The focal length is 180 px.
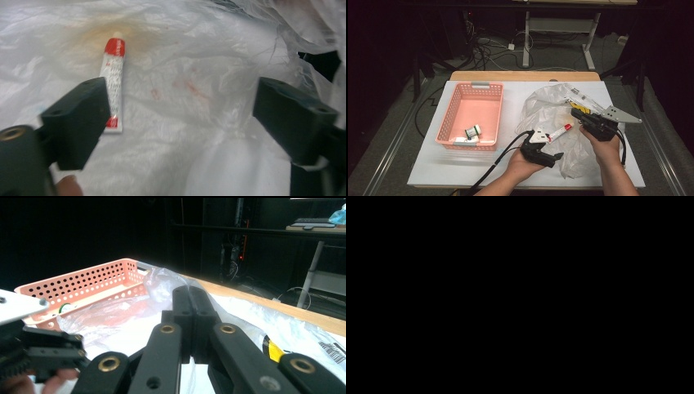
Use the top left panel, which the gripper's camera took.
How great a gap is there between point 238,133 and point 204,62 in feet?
0.34

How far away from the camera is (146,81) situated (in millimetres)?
200

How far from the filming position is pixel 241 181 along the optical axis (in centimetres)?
14.8

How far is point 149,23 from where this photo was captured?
10.76 inches

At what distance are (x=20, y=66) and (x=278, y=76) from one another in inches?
12.17

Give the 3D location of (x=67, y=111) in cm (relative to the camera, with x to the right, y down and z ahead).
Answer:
(-4.0, 0.5, 6.6)

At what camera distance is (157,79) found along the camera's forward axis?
20.4cm

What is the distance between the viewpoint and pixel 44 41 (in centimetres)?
21.1

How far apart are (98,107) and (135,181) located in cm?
7.6

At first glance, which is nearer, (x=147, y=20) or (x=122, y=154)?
(x=122, y=154)

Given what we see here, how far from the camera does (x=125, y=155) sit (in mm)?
146

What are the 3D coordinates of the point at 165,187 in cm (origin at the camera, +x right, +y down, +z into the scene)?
(-0.6, 6.9, 13.6)

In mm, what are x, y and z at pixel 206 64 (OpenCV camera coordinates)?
(43, -44, 235)

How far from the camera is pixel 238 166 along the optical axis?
15.6cm

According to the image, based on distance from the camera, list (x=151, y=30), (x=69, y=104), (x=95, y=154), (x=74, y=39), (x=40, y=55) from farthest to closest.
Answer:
(x=151, y=30), (x=74, y=39), (x=40, y=55), (x=95, y=154), (x=69, y=104)

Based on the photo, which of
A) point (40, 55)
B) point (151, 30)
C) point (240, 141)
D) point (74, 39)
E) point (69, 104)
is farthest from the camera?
point (151, 30)

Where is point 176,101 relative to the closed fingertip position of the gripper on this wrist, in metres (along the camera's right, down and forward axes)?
(-0.001, 0.008, 0.082)

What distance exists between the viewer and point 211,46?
26.3 centimetres

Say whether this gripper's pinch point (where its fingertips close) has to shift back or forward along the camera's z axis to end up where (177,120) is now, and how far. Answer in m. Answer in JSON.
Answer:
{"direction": "forward", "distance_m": 0.067}

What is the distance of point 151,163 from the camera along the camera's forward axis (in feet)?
0.48

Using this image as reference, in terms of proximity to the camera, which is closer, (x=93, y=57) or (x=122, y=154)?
(x=122, y=154)

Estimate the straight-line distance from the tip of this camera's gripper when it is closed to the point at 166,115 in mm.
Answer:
73

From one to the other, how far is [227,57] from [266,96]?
0.17m

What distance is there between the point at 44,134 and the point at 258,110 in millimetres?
98

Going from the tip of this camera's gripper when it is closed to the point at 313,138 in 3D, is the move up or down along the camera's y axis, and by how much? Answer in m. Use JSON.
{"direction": "down", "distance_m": 0.019}

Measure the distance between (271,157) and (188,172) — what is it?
0.08 meters
